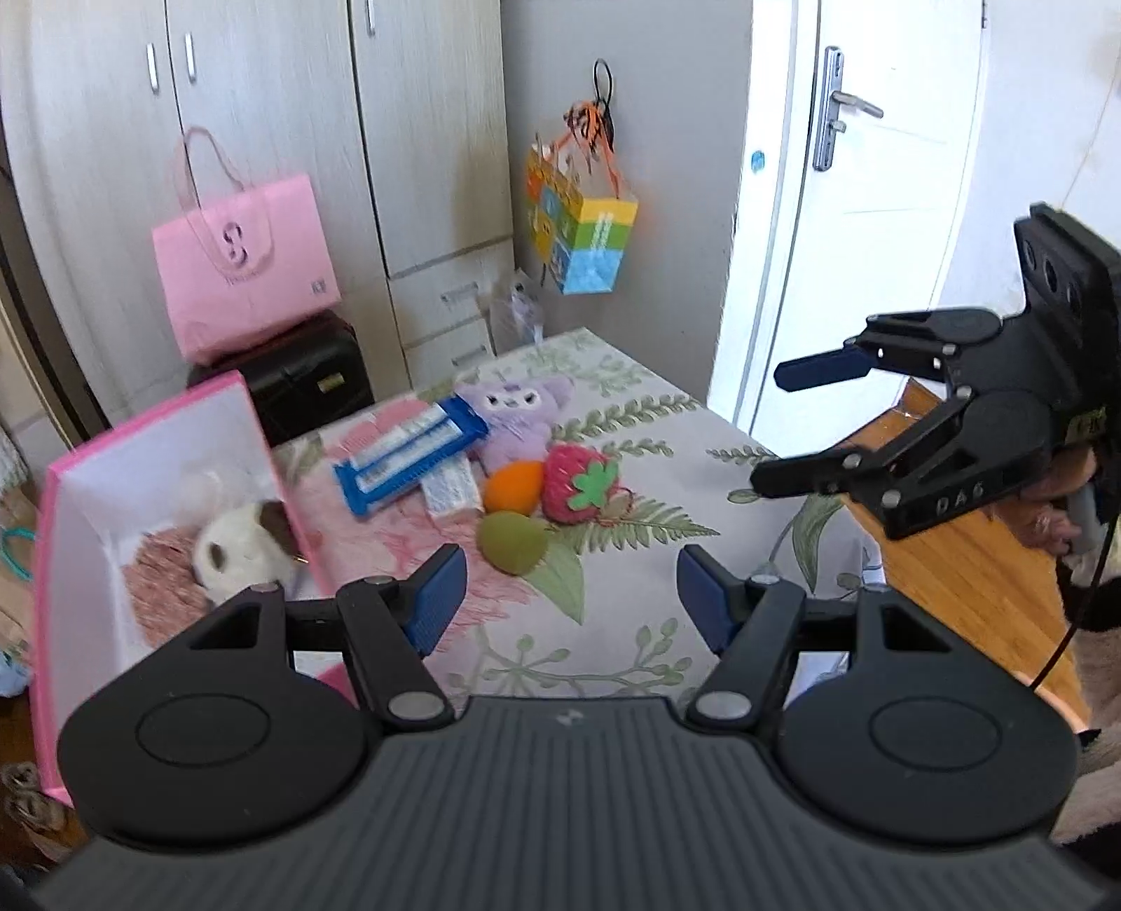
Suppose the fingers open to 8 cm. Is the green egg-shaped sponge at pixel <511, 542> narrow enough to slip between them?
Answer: Yes
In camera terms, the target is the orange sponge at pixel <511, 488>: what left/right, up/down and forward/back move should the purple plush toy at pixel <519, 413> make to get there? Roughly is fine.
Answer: Left 0 cm, down 6 cm, back 6 cm
